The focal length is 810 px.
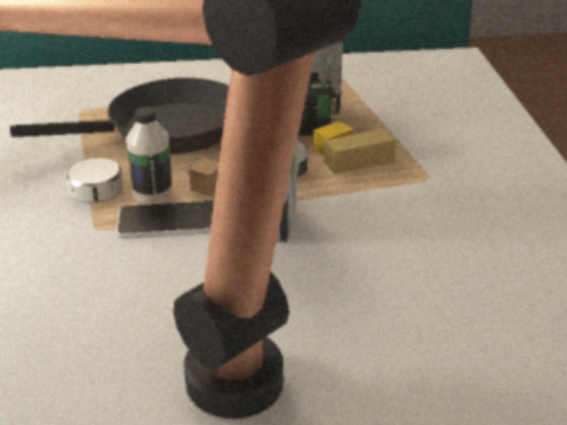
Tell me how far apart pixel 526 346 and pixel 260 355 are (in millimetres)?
311

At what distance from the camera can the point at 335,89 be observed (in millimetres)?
1416

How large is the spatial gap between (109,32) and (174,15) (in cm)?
9.4

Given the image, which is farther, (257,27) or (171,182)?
(171,182)

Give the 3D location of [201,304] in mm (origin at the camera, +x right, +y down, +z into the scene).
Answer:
(-81, 90, 794)

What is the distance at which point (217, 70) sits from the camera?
1620 mm

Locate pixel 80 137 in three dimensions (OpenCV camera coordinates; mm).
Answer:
(-356, -130, 1383)

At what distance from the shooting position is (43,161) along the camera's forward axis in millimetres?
1313

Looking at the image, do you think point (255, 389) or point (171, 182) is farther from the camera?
point (171, 182)

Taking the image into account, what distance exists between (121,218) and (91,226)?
4.5cm

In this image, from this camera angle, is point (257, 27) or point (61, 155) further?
point (61, 155)

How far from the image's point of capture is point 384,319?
3.253 ft

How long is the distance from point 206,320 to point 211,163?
1.533 feet

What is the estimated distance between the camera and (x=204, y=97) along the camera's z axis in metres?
1.476

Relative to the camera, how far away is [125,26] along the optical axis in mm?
674

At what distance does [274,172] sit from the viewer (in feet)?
2.244

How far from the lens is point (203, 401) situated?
854mm
